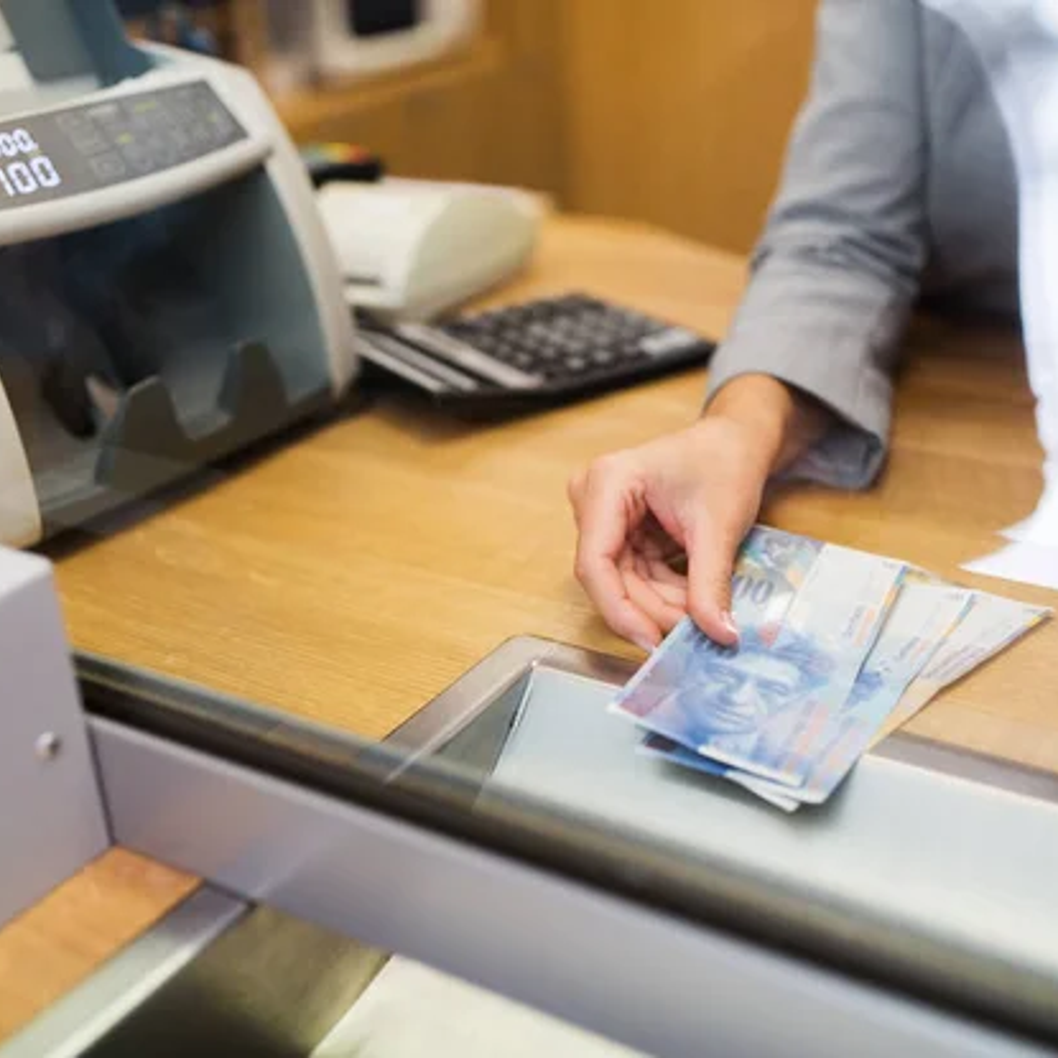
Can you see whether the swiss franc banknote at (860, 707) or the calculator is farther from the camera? calculator
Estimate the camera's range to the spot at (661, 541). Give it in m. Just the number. 0.944
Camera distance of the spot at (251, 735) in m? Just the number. 0.787
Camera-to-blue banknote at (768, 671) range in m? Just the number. 0.844
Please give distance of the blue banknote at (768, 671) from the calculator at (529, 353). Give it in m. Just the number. 0.356
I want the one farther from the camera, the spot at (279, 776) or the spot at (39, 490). spot at (39, 490)
